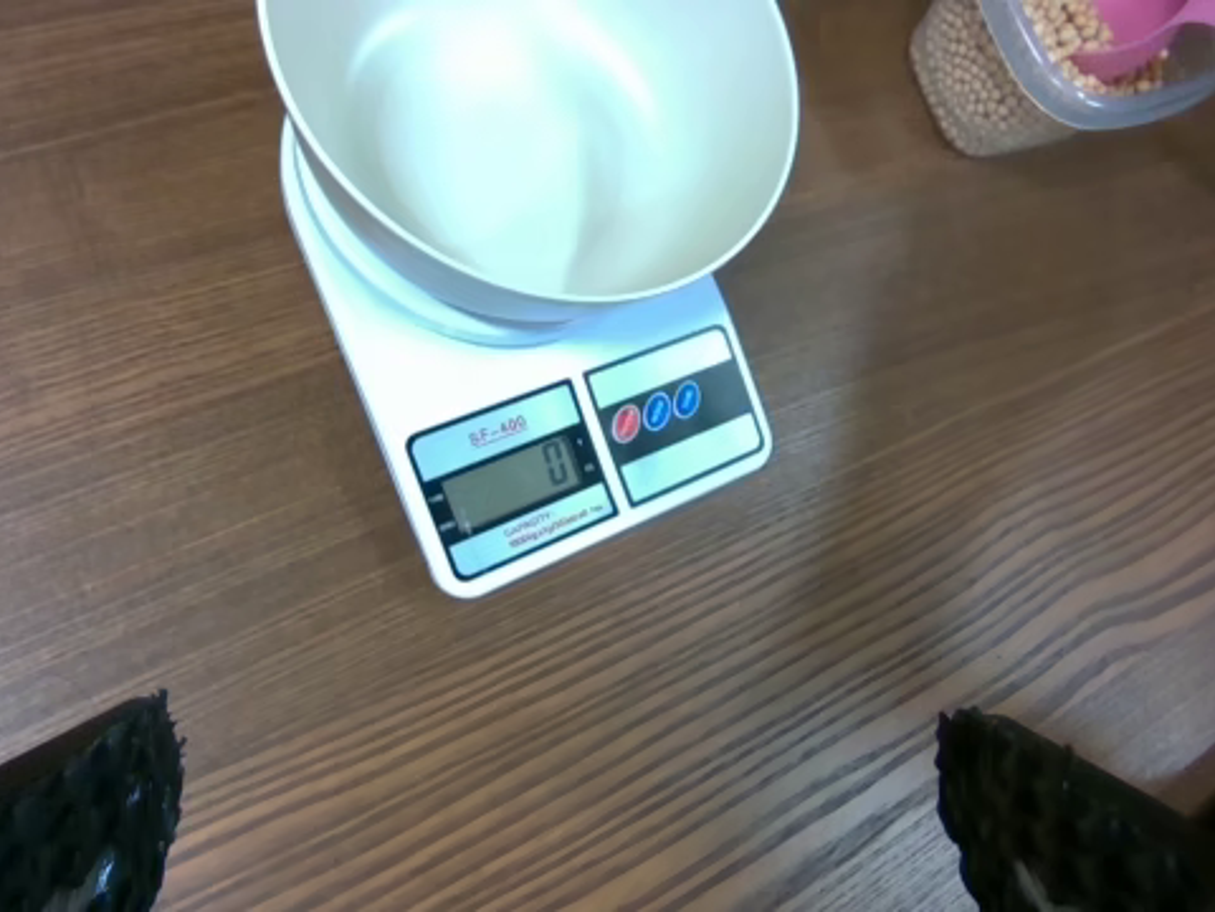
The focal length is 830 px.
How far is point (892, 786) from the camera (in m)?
0.349
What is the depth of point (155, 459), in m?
0.280
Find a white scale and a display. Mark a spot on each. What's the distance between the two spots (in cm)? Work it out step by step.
White scale: at (558, 431), depth ~ 30.8 cm
Display: at (489, 492), depth ~ 29.7 cm
Gap in the image plane ~ 3.3 cm
Depth gap = 30.8 - 29.7 = 1.1 cm
Distance = sqrt(gap in the image plane**2 + depth gap**2) = sqrt(3.3**2 + 1.1**2) = 3.5 cm
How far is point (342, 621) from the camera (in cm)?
29.0
